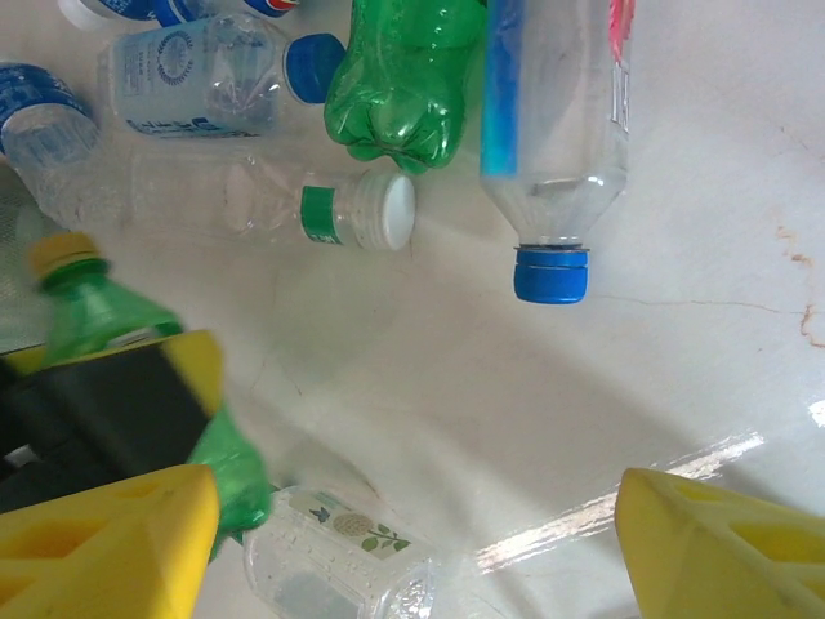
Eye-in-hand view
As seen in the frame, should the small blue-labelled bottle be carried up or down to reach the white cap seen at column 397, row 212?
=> down
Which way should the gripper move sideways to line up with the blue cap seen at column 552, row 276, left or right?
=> right
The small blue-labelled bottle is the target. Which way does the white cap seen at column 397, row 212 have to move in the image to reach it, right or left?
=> left
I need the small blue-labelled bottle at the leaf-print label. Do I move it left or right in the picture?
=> right
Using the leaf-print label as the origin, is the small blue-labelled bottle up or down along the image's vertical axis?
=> up
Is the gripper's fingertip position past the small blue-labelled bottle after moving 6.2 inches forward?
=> no
